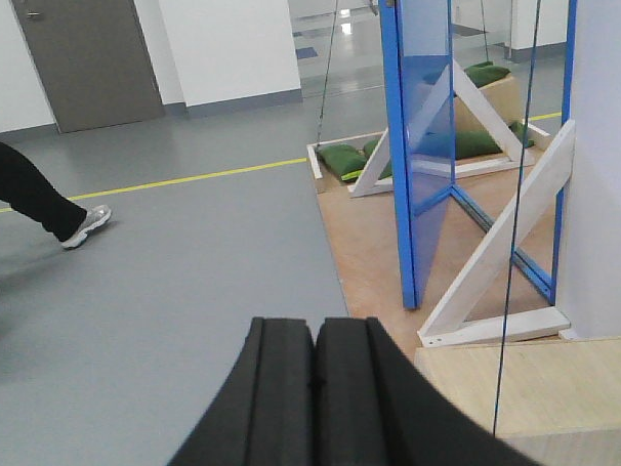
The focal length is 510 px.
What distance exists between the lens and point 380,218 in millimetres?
2188

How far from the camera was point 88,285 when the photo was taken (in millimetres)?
2111

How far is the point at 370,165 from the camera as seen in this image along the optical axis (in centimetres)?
235.7

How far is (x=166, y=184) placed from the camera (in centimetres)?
303.7

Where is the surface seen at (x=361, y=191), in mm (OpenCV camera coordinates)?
(243, -202, 2412)

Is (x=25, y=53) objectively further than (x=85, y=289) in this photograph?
Yes

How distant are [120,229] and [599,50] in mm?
2188

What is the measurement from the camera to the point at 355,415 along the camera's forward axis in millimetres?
90

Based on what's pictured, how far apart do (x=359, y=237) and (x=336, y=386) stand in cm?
199.0

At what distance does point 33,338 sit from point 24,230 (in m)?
1.11

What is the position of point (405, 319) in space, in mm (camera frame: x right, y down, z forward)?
(293, 265, 1570)

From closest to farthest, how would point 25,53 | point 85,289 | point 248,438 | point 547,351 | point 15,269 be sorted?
1. point 248,438
2. point 547,351
3. point 85,289
4. point 15,269
5. point 25,53

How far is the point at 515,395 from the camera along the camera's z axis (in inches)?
34.07

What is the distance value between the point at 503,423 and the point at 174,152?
3.19 m

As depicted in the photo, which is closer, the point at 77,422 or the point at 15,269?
the point at 77,422

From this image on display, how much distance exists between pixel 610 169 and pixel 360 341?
1.17m

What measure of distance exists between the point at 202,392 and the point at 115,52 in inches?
149.18

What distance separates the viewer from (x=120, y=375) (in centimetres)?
157.6

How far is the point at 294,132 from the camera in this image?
3.58 meters

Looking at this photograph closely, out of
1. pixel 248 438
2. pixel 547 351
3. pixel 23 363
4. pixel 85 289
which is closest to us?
pixel 248 438

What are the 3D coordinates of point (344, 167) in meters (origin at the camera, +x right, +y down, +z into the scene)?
(0.175, -0.335, 2.567)

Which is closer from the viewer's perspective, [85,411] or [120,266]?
[85,411]

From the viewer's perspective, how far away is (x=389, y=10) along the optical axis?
1.16m
